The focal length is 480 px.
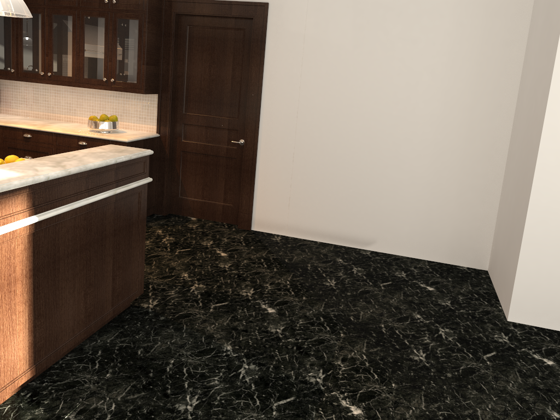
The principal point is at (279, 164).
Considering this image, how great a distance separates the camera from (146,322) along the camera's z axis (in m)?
3.12

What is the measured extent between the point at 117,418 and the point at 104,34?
3.83 metres

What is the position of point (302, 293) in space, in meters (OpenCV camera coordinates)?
(0.18, 1.00, 3.74)

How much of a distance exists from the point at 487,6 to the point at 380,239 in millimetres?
2357

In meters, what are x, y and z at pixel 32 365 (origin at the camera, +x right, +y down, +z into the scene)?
(-1.21, 0.98, 2.36)

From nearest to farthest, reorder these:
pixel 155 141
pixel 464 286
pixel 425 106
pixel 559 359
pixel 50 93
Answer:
pixel 559 359 → pixel 464 286 → pixel 425 106 → pixel 155 141 → pixel 50 93

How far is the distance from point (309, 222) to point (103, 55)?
9.00 feet

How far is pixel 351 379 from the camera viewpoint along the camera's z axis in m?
2.71

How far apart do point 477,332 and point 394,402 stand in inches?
44.9

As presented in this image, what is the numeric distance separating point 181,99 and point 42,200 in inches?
121

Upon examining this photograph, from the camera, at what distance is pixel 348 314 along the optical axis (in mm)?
3471

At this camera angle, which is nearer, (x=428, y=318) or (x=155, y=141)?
(x=428, y=318)

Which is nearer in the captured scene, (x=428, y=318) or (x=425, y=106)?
(x=428, y=318)

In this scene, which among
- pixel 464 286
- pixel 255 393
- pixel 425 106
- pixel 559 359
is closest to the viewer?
pixel 255 393

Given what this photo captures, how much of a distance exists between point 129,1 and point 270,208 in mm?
2522

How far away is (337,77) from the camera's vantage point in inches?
184

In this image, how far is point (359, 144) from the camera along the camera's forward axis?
4.71 meters

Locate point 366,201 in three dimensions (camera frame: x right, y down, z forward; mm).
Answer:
(858, 368, 4777)

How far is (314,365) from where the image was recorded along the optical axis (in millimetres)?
2819

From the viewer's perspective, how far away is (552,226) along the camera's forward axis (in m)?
3.40

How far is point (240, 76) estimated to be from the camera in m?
5.02

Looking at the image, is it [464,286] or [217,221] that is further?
[217,221]

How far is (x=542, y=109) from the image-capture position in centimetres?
340
